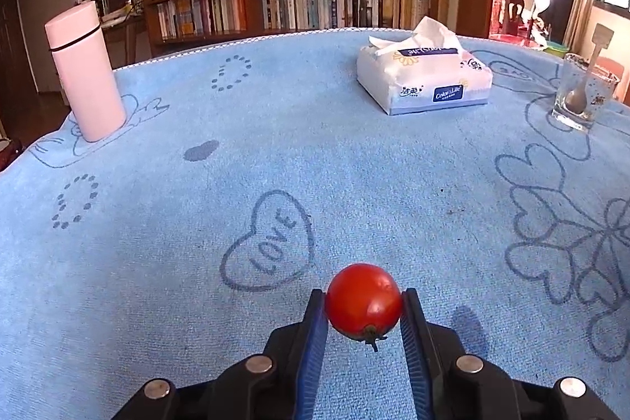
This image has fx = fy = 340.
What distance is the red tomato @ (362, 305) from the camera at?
~10.8 cm
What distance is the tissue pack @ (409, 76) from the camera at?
~30.4 cm
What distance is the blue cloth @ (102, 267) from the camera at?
~17.8 cm
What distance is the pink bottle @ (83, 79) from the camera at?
~25.5 cm
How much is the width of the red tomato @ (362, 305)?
~2.6 cm
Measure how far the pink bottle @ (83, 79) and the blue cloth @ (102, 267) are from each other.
~23.1 cm
